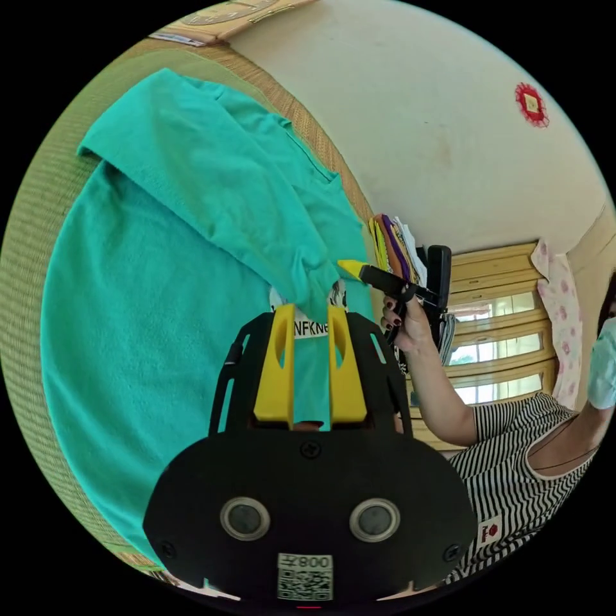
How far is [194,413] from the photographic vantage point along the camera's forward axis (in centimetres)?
12.9

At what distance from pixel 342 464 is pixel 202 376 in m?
0.152

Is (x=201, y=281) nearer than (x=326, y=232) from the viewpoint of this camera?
Yes

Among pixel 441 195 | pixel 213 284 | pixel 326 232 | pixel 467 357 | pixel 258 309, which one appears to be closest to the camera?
pixel 213 284

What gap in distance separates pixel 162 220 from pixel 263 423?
7.73 inches

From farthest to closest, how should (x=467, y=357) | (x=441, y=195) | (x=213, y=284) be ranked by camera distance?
(x=467, y=357)
(x=441, y=195)
(x=213, y=284)

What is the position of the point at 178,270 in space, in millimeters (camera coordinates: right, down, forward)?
(-126, -40, 139)

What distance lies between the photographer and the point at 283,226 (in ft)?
0.865

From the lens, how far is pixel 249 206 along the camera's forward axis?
0.212 metres

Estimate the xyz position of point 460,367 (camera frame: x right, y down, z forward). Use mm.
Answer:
(1478, 538, 1377)

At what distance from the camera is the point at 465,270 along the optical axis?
55.53 inches

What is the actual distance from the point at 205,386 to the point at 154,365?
51 mm

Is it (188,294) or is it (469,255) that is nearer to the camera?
(188,294)

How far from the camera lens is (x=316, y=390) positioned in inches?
11.00

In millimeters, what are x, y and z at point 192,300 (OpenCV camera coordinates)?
(-113, -12, 148)

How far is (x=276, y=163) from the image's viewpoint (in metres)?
0.266

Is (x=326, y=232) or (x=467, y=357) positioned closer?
(x=326, y=232)

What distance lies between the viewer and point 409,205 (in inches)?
38.20

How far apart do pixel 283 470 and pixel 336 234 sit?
48.8cm

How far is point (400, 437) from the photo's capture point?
4.8 cm

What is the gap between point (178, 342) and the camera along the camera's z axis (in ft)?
0.432

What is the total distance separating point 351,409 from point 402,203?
51.41 inches

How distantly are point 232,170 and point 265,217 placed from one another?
0.279 feet
